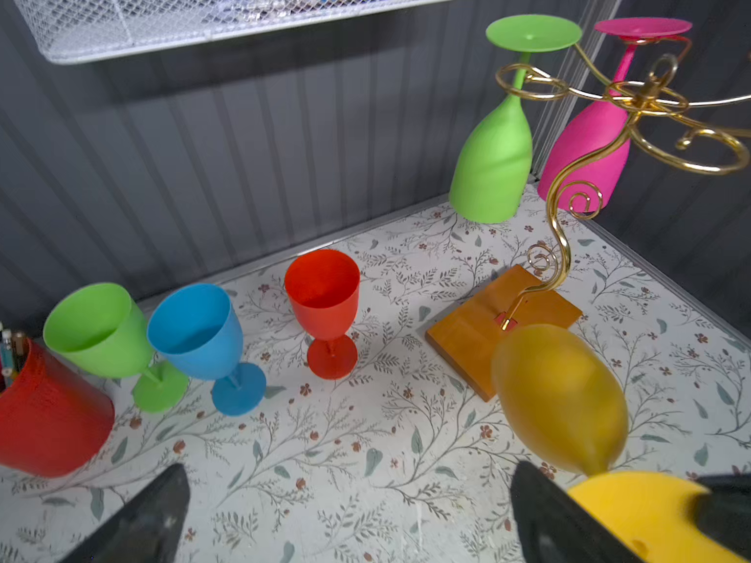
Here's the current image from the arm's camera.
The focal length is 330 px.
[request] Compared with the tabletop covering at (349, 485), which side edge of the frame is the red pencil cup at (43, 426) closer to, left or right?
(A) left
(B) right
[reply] (A) left
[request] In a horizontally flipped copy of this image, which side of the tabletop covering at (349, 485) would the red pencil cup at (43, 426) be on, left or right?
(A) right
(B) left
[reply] (A) right
